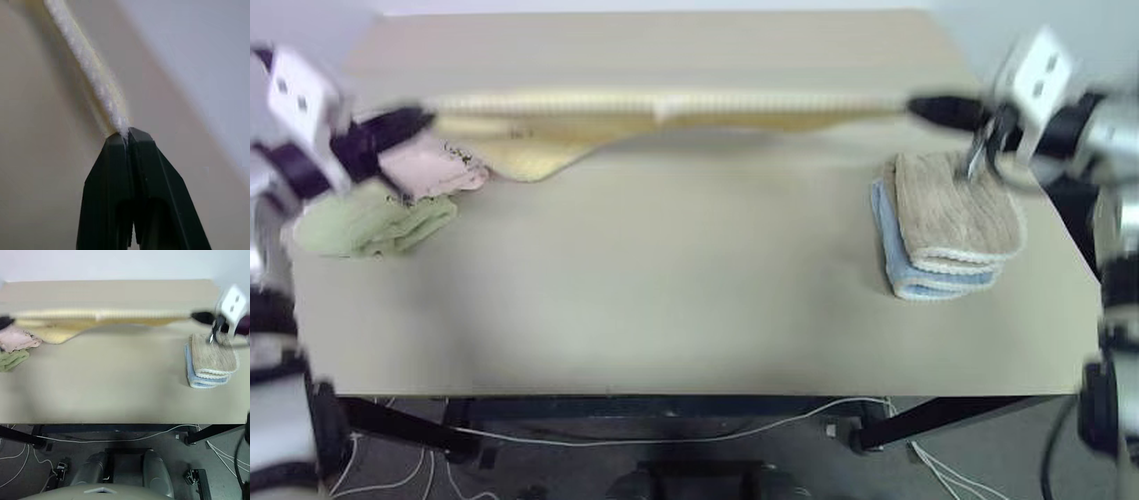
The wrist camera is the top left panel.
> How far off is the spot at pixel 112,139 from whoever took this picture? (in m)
0.08
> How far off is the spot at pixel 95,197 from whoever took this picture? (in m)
0.06
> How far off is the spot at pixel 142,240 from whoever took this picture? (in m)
0.07
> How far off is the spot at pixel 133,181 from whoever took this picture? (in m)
0.07
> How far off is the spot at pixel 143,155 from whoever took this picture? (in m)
0.07
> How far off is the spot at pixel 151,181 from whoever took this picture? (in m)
0.06
